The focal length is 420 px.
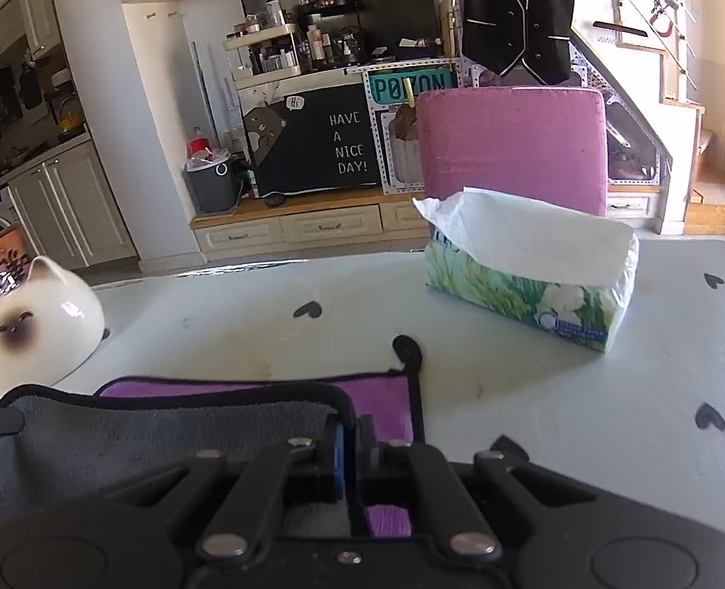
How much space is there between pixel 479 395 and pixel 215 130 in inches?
86.11

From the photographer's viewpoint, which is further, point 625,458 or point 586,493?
point 625,458

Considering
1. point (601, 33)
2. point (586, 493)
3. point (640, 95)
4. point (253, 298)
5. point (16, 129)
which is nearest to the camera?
point (586, 493)

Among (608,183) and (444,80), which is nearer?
(444,80)

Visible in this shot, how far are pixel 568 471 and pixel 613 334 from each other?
0.378 ft

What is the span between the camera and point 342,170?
1.86m

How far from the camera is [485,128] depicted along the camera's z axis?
1390mm

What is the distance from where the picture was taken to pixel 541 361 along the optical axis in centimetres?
28.5

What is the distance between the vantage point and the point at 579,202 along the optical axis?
1.49m

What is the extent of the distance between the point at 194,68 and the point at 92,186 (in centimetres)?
86.1

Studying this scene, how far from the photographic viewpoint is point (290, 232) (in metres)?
1.98

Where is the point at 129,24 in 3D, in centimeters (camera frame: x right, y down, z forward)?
(-105.1, -126.8, 142.4)

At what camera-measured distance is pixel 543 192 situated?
1.48m

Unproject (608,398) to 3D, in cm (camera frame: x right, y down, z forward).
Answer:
(16.8, 6.8, 24.5)

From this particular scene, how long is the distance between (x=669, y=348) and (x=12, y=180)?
10.039 ft

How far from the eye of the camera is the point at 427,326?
338 mm

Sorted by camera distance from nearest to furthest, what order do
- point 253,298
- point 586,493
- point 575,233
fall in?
point 586,493 < point 575,233 < point 253,298

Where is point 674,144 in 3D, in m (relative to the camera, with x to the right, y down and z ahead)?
(1.450, -0.722, 1.471)

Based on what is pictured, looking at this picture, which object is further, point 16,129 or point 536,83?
point 16,129

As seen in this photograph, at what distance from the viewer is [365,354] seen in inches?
12.74

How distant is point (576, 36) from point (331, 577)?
72.87 inches

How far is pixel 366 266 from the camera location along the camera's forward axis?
42.8 centimetres

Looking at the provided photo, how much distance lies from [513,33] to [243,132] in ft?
4.46
